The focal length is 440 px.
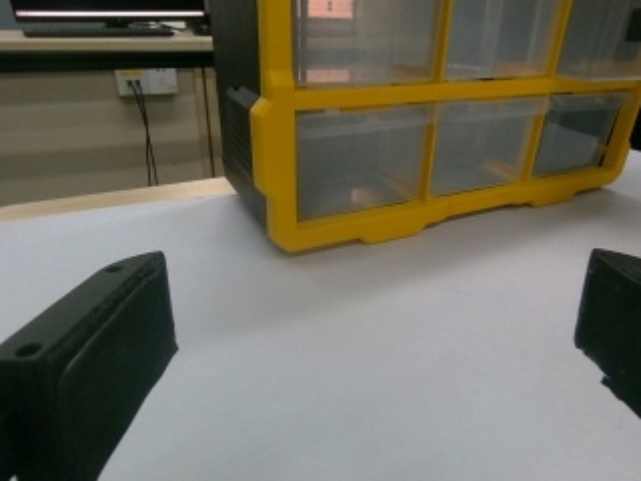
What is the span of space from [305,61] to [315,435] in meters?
0.22

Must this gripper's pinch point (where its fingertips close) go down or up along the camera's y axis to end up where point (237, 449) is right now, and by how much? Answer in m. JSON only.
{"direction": "down", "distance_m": 0.083}

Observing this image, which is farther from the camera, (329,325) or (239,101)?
(239,101)

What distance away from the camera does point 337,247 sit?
1.144ft

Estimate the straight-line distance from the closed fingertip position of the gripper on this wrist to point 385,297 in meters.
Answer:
0.18

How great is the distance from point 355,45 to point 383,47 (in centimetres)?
2.2

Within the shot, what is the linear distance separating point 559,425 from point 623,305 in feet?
0.50

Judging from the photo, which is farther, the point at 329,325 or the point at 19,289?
the point at 19,289

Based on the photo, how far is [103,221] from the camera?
0.38 metres

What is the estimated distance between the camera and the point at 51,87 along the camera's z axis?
1.52 meters

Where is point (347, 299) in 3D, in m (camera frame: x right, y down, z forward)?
(0.018, 0.039, 0.287)

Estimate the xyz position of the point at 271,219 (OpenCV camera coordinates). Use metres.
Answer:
(-0.034, -0.015, 0.309)

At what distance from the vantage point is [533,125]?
0.39 metres

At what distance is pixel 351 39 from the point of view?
0.29 meters

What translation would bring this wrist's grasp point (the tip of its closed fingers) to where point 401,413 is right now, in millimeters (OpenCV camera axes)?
(27, 75, 93)

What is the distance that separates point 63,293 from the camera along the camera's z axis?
29.1cm

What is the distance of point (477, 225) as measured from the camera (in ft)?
1.28

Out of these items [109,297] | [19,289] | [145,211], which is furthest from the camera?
[145,211]

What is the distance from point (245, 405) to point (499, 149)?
1.035 feet

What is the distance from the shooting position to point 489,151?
38.8 centimetres

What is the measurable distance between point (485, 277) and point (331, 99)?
16.7 centimetres

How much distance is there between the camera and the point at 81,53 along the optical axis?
1333 millimetres

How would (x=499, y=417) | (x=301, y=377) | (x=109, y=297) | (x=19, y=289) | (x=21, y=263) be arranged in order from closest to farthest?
(x=109, y=297), (x=499, y=417), (x=301, y=377), (x=19, y=289), (x=21, y=263)

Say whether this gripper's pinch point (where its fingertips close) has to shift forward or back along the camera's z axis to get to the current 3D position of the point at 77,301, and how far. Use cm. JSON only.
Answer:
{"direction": "back", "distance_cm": 4.0}

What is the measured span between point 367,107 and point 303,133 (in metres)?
0.05

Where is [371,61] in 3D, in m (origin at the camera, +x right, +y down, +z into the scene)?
(0.035, -0.123, 0.298)
